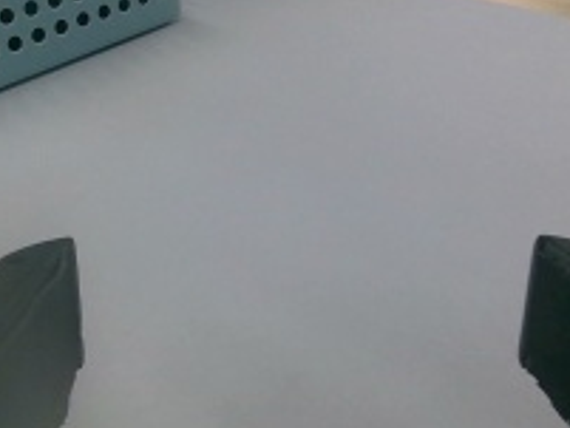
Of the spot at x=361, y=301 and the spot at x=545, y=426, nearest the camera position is the spot at x=545, y=426.
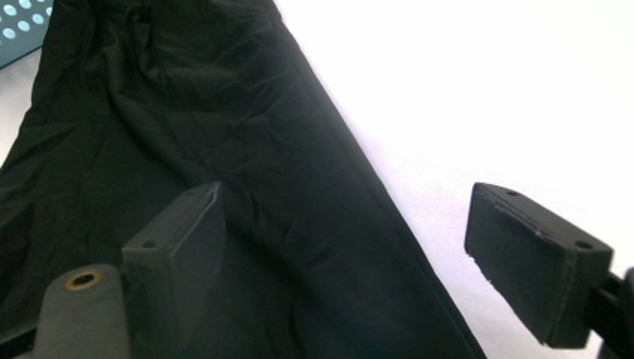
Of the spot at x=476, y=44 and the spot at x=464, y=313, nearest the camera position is the spot at x=464, y=313.
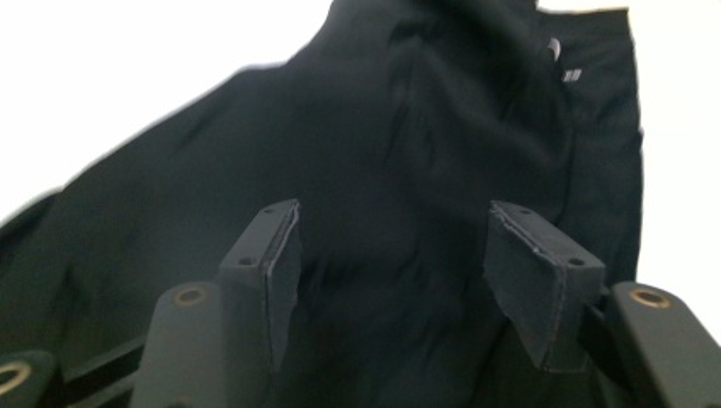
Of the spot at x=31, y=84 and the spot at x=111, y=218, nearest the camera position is the spot at x=111, y=218.
